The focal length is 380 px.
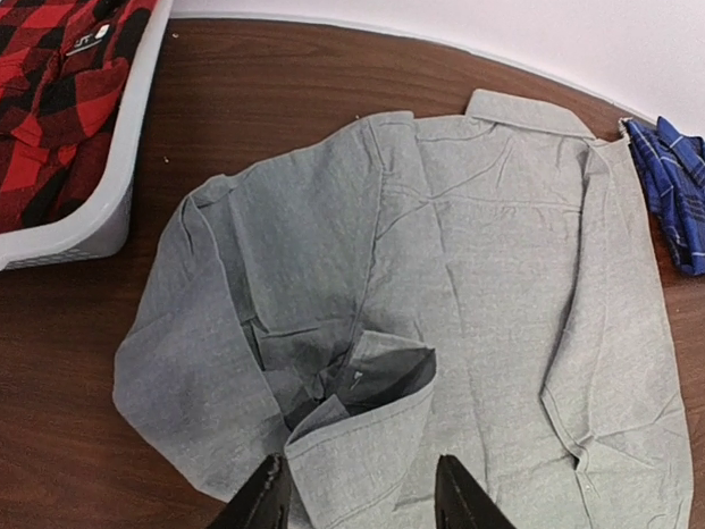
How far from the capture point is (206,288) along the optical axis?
6.23 inches

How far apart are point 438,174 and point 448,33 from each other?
0.731ft

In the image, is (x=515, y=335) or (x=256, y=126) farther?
(x=256, y=126)

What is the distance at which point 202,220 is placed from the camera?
0.617ft

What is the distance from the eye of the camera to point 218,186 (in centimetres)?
23.8

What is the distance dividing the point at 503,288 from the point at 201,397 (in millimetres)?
220

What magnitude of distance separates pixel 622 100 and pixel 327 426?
611 mm

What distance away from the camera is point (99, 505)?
16.9 cm

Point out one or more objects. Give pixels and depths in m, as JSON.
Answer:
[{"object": "dark brown wooden tabletop", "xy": [269, 94], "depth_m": 0.296}, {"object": "red-and-black checked cloth garment", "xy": [42, 106], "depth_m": 0.157}, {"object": "white perforated plastic basket", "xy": [105, 213], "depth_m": 0.133}]

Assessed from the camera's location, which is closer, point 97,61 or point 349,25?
point 97,61

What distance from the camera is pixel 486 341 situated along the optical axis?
0.25m

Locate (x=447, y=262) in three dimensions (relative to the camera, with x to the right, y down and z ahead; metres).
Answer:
(0.068, -0.001, 0.268)

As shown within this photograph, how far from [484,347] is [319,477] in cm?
15.2

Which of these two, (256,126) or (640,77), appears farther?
(640,77)

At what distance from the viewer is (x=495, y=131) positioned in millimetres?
322

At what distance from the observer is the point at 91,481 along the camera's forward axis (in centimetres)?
17.4

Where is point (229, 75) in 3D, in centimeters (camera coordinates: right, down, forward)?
(-10.8, -16.6, 29.7)

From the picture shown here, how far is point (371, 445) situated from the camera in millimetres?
164
